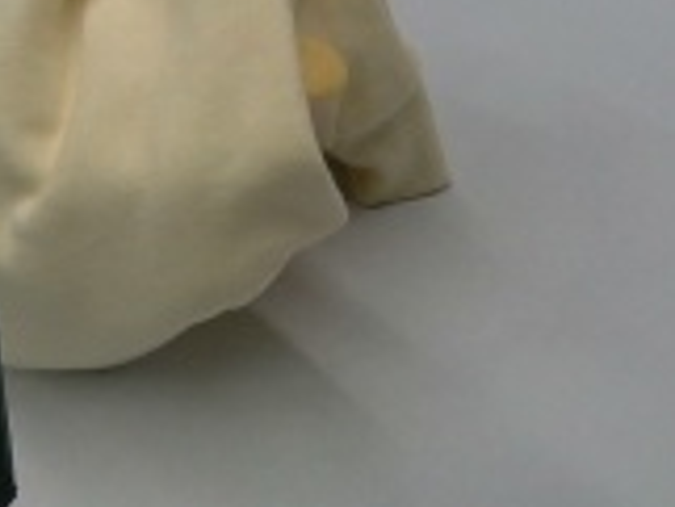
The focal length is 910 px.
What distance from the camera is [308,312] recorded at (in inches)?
10.04

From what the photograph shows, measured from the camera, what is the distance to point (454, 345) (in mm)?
237

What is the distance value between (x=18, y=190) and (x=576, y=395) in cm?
13.8

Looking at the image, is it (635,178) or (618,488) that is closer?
(618,488)

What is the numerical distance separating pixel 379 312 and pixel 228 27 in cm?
9.7

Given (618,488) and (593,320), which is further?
(593,320)

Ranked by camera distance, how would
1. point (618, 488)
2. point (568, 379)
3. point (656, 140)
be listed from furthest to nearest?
point (656, 140) → point (568, 379) → point (618, 488)

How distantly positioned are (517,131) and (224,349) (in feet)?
0.393

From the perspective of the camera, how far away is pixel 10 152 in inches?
7.88

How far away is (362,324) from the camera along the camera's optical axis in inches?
9.79

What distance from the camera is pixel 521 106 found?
0.305m

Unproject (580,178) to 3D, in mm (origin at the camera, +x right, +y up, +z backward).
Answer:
(73, 23, -274)

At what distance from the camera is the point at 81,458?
23.3 cm

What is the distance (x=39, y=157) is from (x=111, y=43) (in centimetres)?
3.0

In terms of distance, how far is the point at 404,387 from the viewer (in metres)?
0.230

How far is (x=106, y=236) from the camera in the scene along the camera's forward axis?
0.641ft

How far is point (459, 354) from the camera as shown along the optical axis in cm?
23.4

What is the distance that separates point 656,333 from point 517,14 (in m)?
0.164

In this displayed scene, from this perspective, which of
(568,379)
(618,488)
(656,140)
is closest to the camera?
(618,488)

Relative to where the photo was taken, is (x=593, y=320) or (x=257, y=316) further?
(x=257, y=316)

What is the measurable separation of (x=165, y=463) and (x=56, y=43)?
0.340 feet

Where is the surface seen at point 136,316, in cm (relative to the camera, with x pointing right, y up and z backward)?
(-4.6, -1.4, -20.9)

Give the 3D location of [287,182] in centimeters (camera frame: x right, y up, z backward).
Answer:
(-1.0, 1.4, -18.0)
